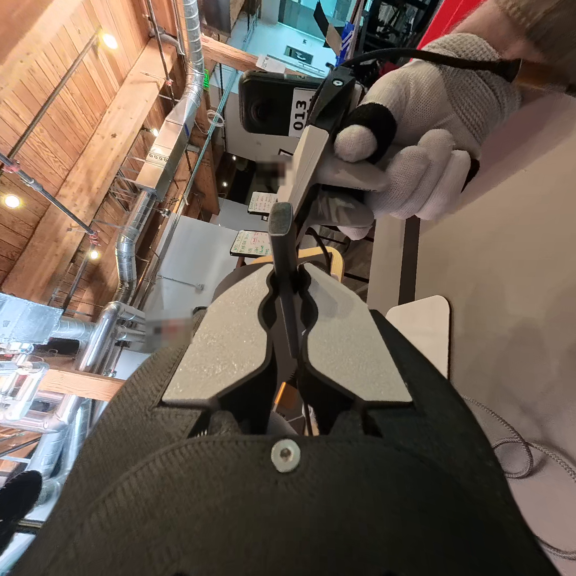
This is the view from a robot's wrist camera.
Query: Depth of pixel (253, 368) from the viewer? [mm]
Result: 71 mm
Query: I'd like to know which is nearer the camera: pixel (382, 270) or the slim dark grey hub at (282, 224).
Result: the slim dark grey hub at (282, 224)
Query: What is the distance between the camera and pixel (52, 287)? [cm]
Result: 255.2 cm
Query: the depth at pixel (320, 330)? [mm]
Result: 84 mm
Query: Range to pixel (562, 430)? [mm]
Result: 204 mm
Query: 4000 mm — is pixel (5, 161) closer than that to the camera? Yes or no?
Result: yes
